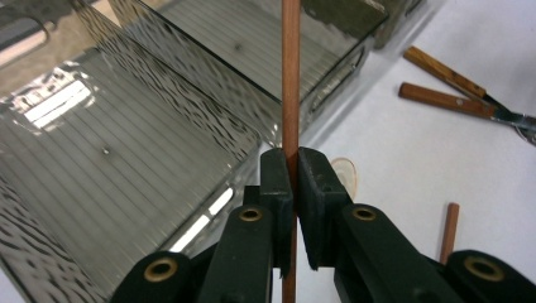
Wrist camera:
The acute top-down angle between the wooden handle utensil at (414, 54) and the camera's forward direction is 50°.
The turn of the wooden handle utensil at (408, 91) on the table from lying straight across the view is 17°.
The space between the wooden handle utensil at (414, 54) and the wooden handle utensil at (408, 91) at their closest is 0.4 inches.
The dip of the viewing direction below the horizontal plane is 63°.
